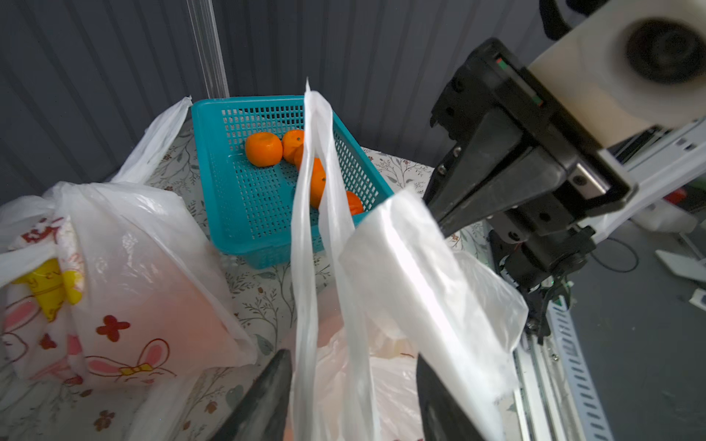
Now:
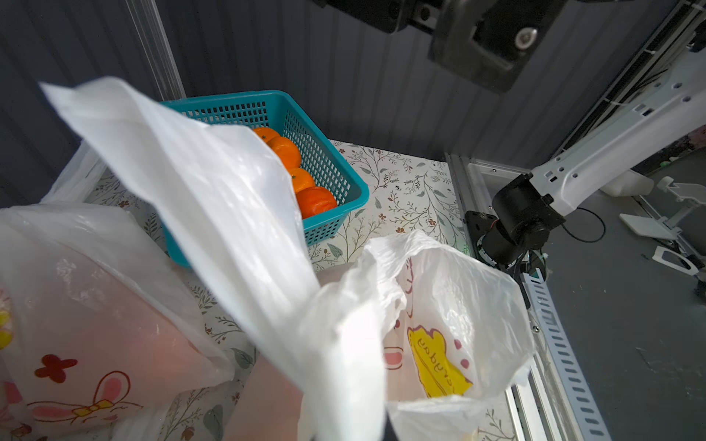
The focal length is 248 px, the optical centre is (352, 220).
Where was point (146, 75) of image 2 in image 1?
[196, 73]
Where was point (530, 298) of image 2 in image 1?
[550, 325]
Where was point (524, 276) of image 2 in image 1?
[546, 302]
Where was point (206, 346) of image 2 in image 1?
[235, 328]
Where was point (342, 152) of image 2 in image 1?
[371, 159]
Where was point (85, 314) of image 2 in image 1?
[141, 283]
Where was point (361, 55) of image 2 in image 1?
[398, 68]
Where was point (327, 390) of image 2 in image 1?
moved
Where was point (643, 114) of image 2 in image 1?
[685, 149]
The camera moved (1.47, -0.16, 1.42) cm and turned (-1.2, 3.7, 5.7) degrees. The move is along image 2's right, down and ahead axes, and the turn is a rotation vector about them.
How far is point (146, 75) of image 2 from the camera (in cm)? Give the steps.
Same point in image 1: (196, 73)
Lens distortion: small, but non-square pixels can throw off triangulation
Depth ≈ 56.1 cm
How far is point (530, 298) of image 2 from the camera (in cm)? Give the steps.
Same point in image 1: (550, 325)
Lens distortion: small
Without the rotation = (550, 325) rotated by (1.2, -3.7, -5.7) degrees = (532, 296)
Shift in x = 532 − 530 = 2 px, too small to triangulate
Depth ≈ 42.8 cm
